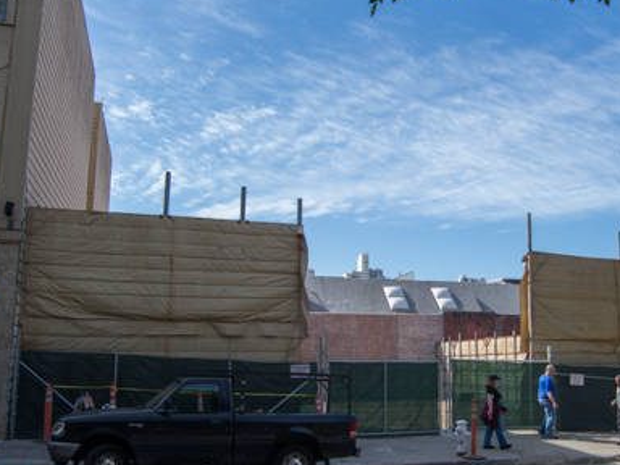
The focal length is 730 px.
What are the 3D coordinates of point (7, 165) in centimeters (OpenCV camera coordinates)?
(-636, -139, 1654)

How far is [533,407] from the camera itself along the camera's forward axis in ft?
63.4

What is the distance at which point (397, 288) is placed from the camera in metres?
49.6

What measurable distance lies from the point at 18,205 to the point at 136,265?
2778 mm

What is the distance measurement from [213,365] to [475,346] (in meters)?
16.2

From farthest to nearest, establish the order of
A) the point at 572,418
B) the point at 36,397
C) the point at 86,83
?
the point at 86,83 → the point at 572,418 → the point at 36,397

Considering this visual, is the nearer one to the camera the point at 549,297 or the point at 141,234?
the point at 141,234

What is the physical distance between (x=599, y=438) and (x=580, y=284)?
523 cm

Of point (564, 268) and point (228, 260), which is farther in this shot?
point (564, 268)

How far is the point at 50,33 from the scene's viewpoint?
18683 millimetres

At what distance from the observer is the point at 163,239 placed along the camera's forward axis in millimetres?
17863

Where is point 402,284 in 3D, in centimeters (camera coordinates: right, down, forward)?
(655, 371, 5043)

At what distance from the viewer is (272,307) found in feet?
58.6

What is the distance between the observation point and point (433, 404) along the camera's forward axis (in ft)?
57.2

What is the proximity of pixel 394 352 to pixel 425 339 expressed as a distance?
2.25 meters

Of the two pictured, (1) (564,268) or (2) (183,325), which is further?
(1) (564,268)

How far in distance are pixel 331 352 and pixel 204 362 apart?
30056 millimetres

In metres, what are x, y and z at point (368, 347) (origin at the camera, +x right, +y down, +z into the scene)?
(3.83, 7.45, 46.37)

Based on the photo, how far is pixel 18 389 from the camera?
52.4 feet

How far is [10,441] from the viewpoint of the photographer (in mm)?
15439

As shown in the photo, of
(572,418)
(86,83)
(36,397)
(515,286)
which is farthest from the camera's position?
(515,286)

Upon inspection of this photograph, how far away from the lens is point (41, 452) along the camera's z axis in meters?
14.0

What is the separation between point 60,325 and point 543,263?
13227 mm
